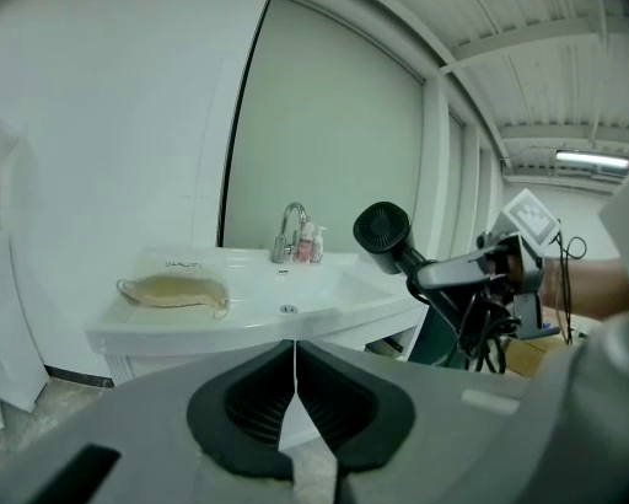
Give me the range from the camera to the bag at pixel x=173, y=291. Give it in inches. It's roughly 13 in from the lens.
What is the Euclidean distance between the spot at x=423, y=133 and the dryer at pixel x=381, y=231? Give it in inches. That's roughly 71 in.
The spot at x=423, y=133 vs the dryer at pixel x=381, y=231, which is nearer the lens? That's the dryer at pixel x=381, y=231.
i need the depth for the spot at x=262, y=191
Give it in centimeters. Maybe 87 cm.
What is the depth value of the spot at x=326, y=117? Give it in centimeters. About 95 cm from the camera.
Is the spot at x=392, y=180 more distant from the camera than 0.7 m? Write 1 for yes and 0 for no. 1
